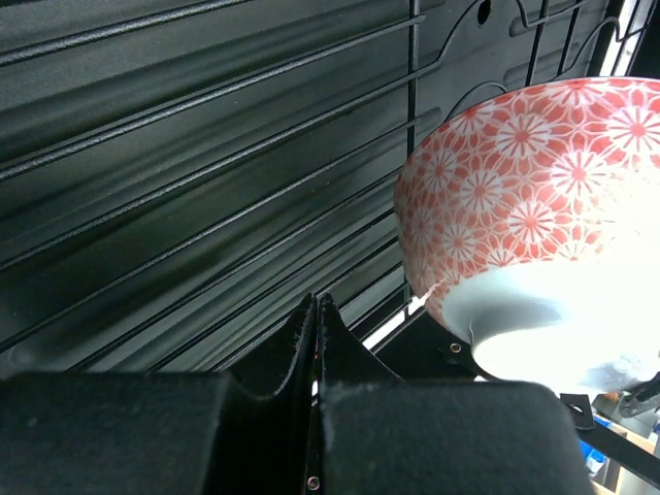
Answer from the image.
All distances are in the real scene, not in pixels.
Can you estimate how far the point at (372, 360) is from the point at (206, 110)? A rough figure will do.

approx. 4 in

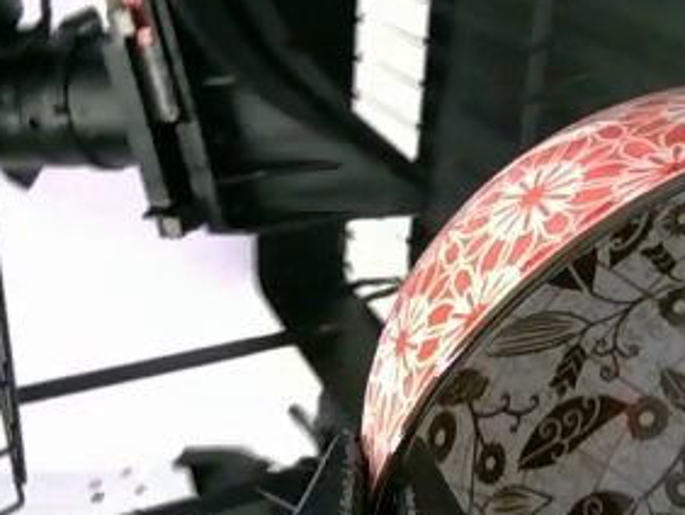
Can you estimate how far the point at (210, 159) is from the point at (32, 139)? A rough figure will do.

approx. 3 in

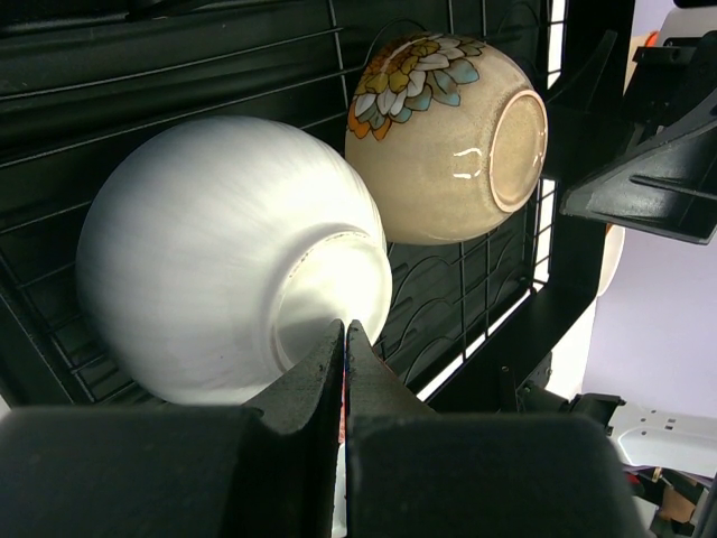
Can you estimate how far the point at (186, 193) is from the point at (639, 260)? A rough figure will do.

approx. 32 in

